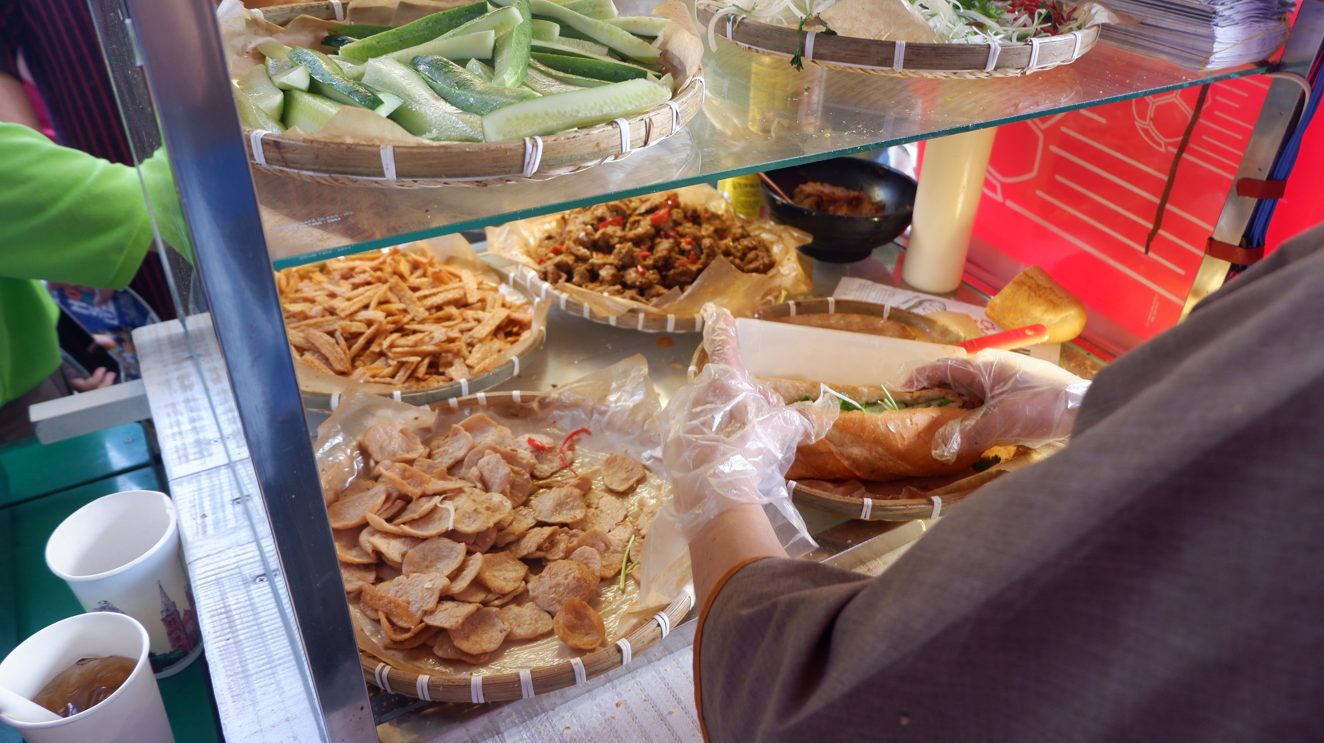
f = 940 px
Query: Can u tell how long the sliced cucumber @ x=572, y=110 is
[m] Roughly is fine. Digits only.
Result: 0.12
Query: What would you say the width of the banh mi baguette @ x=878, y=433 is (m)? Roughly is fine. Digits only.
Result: 0.09
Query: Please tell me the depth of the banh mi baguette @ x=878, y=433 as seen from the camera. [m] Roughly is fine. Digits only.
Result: 0.93
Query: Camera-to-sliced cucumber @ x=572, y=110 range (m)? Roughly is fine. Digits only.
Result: 0.60
